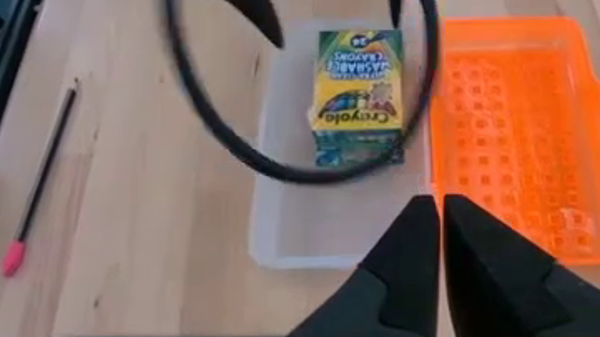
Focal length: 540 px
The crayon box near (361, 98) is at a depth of 0.426 meters.
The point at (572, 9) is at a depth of 0.473 meters.
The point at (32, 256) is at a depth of 0.470 meters.
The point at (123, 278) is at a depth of 0.446 meters.
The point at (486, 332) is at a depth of 0.075 meters.
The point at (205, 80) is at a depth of 0.515 meters.
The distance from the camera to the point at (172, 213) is 0.462 meters.
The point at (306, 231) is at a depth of 0.431 meters.
